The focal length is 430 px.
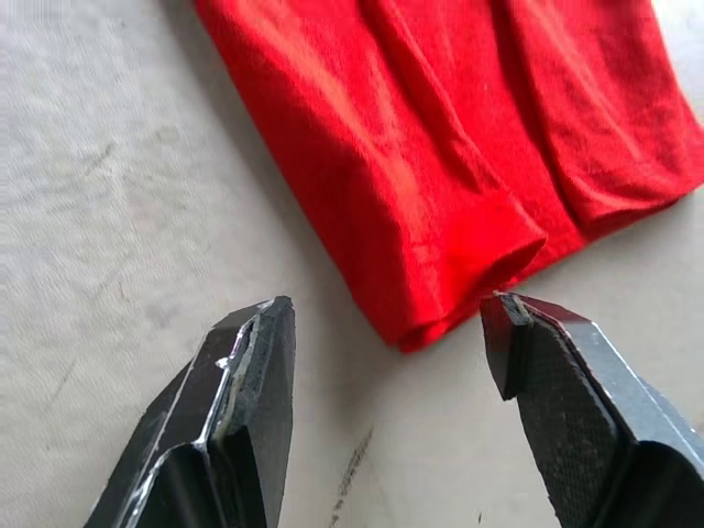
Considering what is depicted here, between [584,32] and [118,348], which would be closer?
[118,348]

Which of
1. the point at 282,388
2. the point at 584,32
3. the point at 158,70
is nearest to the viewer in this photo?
the point at 282,388

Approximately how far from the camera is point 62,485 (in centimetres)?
8.8

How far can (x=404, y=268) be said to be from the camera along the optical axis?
0.111 meters

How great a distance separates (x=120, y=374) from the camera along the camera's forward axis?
0.322 feet

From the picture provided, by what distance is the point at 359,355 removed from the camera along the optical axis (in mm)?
117

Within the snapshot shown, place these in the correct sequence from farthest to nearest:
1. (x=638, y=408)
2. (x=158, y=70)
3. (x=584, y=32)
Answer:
(x=584, y=32), (x=158, y=70), (x=638, y=408)

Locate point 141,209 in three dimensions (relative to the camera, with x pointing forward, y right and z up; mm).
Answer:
(108, -53, 13)

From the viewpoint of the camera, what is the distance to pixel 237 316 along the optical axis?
9.3 cm

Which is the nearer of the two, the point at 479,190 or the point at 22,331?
the point at 22,331

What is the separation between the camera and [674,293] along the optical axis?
0.528ft

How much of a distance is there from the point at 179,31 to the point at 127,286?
0.073 m

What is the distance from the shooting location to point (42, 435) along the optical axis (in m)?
0.089

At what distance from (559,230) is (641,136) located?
5.4cm

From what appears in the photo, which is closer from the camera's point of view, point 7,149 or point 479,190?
point 7,149

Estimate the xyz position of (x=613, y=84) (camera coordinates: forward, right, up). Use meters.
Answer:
(0.164, 0.101, 0.069)

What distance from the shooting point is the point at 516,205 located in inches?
5.53

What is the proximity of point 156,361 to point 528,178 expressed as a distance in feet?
0.418

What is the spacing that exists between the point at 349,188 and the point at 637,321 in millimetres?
117

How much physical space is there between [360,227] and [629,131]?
4.59 inches

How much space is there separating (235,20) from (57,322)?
0.089m

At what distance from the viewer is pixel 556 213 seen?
145 mm

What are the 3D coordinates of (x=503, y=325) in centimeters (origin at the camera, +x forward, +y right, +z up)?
(9.1, 3.2, -1.3)
